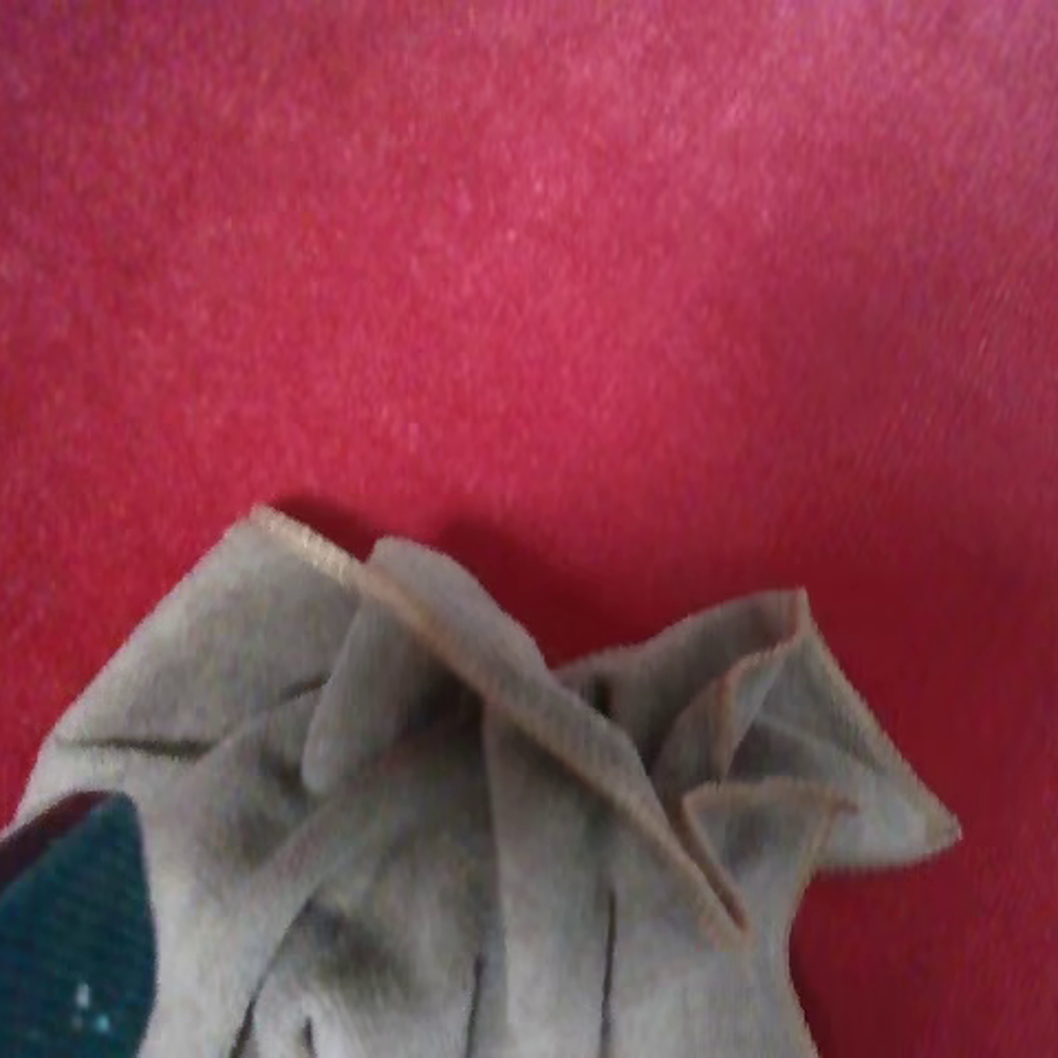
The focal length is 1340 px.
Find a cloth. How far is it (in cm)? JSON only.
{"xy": [430, 847], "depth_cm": 23.7}
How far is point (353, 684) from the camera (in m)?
0.249
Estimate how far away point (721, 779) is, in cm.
26.5
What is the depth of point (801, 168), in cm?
32.7
